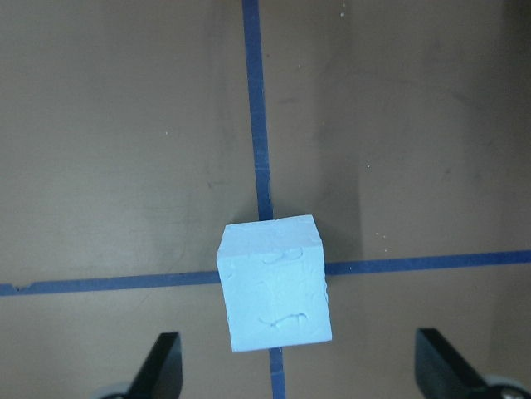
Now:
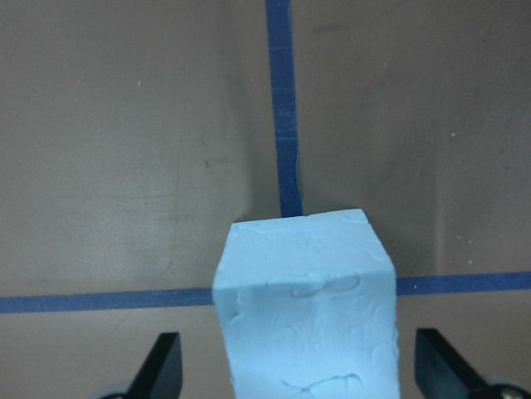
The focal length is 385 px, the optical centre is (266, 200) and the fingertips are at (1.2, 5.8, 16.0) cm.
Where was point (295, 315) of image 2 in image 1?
[265, 274]
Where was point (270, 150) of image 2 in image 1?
[251, 176]
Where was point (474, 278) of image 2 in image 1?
[390, 262]
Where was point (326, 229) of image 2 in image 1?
[287, 226]
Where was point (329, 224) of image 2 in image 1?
[289, 224]
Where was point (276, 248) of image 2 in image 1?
[255, 238]
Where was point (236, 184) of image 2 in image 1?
[228, 199]
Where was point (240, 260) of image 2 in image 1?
[232, 245]
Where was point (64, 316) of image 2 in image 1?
[104, 294]
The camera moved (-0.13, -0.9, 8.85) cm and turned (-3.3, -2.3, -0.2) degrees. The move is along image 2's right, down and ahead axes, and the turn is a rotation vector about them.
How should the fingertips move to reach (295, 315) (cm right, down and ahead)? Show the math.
In image 1: (265, 274)
Lens distortion: small
With the camera's turn undone = (265, 274) rotated by (3.3, 2.3, 0.2) degrees = (280, 251)
Parallax in y = 251 - 315 = -64 px
Pixels from centre = 251 - 200 = 51 px
Depth = (focal length * move down - pixels from centre * move ahead) / parallax = (385 * (-0.9) - 51 * 8.85) / (-64) = (-346.5 - 451.35) / (-64) = -797.85 / (-64) = 12.5 cm
Right of the camera = (x - centre x) * depth / focal length = (295 - 266) * 12.5 / 385 = 0.9 cm
Down from the camera = (y - centre y) * depth / focal length = (315 - 200) * 12.5 / 385 = 3.7 cm
From the fingertips = (right, down, depth) - fingertips = (0.9, 3.7, 12.5) - (1.2, 5.8, 16.0) = (-0.3, -2.1, -3.5) cm
Is that point where the fingertips would close? no
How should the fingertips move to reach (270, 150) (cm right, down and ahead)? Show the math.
In image 1: (251, 176)
Lens distortion: small
With the camera's turn undone = (251, 176) rotated by (3.3, 2.3, 0.2) degrees = (267, 154)
Parallax in y = 154 - 150 = 4 px, too small to triangulate
Depth ≈ 17.1 cm
Right of the camera = (x - centre x) * depth / focal length = (270 - 266) * 17.1 / 385 = 0.2 cm
Down from the camera = (y - centre y) * depth / focal length = (150 - 200) * 17.1 / 385 = -2.2 cm
From the fingertips = (right, down, depth) - fingertips = (0.2, -2.2, 17.1) - (1.2, 5.8, 16.0) = (-1.0, -8.0, 1.1) cm
Is that point where the fingertips would close? no
